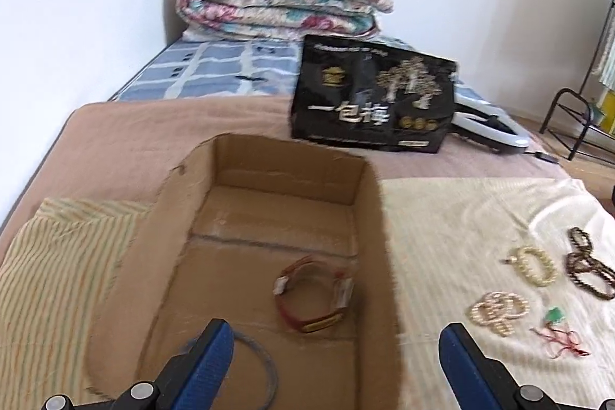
Question: Find the true width of the red-strap watch.
Answer: 0.056 m.

Question: What's the z-distance of the brown blanket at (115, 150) from the camera?
Answer: 0.364 m.

Question: Camera distance of the black snack bag?
Answer: 0.414 m.

Question: How far away from the viewer does the red-strap watch sit?
Answer: 0.249 m.

Question: From the camera, how far is the clothes rack?
Answer: 1.492 m.

Question: The clothes rack at (583, 114) to the black snack bag at (374, 95), how far?
Answer: 1.957 m.

